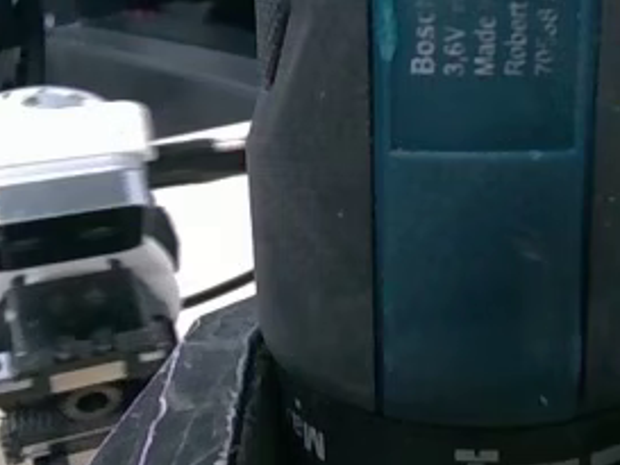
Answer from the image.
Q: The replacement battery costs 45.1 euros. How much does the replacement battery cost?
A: The replacement battery costs 45.1 euros.
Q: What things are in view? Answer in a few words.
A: Bosch tool, white and black device, black cable, black veined surface
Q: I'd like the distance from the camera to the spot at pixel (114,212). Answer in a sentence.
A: The distance from the camera to the spot at pixel (114,212) comes out to 247 mm.
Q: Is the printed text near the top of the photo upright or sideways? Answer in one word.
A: Sideways
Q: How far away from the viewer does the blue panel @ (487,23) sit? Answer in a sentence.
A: The blue panel @ (487,23) has a depth from the camera of 59 mm.
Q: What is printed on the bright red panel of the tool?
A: The panel is blue, not red.
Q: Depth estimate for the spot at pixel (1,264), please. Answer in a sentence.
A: The range from the camera to the spot at pixel (1,264) is 246 mm.
